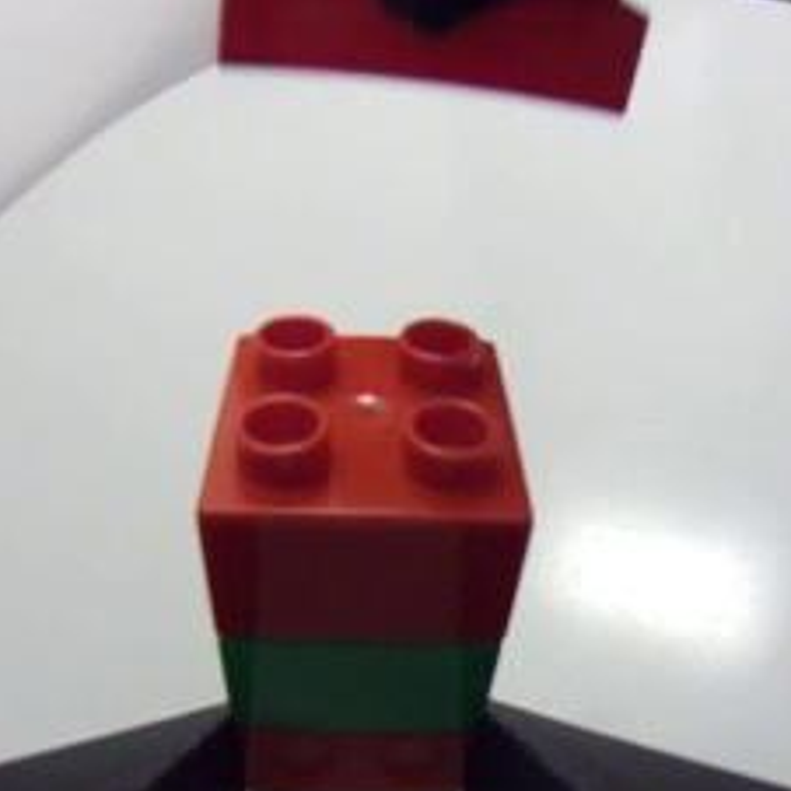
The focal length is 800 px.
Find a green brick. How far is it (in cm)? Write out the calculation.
Position in the image: (365, 687)
Edges: (224, 682), (487, 689)
Apparent size = sqrt((487 - 224)^2 + (689 - 682)^2) = 263 px
Physical size ≈ 3.1 cm
Distance = focal length * physical size / apparent size = 800 * 3.1 / 263 = 9.4 cm
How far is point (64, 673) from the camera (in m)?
0.324
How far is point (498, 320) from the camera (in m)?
0.395
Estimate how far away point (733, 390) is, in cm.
33.4
